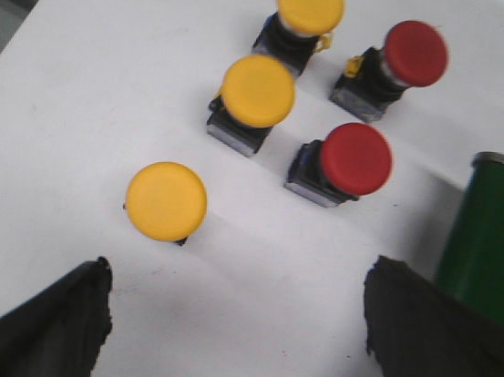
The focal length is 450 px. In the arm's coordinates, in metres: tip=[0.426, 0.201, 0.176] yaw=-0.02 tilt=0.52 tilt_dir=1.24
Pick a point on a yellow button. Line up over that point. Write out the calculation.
Yellow button: at (165, 205)
Going straight down, the gripper lands at: (186, 275)
Gap right in the picture ≈ -0.018 m
Gap up in the picture ≈ 0.036 m
Picture right, in the arm's axes = (cos(yaw), sin(yaw)) = (cos(-0.02), sin(-0.02)) = (1.000, -0.020)
Picture up, in the arm's axes = (-sin(yaw), cos(yaw)) = (0.020, 1.000)
Move = gap right × picture right + gap up × picture up = -0.018 × (1.000, -0.020) + 0.036 × (0.020, 1.000) = (-0.017, 0.036) m
Target = tip + move = (0.426, 0.201) + (-0.017, 0.036) = (0.409, 0.237) m
Distance to move = √((-0.017)² + 0.036²) = 0.040 m
Lined up before moving (within 0.02 m)? 0.040 ≥ 0.02, so no
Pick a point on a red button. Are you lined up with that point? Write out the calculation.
Red button: at (355, 153)
Going straight down, the gripper lands at: (186, 275)
Gap right in the picture ≈ 0.078 m
Gap up in the picture ≈ 0.068 m
Picture right, in the arm's axes = (cos(yaw), sin(yaw)) = (cos(-0.02), sin(-0.02)) = (1.000, -0.020)
Picture up, in the arm's axes = (-sin(yaw), cos(yaw)) = (0.020, 1.000)
Move = gap right × picture right + gap up × picture up = 0.078 × (1.000, -0.020) + 0.068 × (0.020, 1.000) = (0.079, 0.066) m
Target = tip + move = (0.426, 0.201) + (0.079, 0.066) = (0.505, 0.267) m
Distance to move = √(0.079² + 0.066²) = 0.103 m
Lined up (within 0.02 m)? 0.103 ≥ 0.02, so no
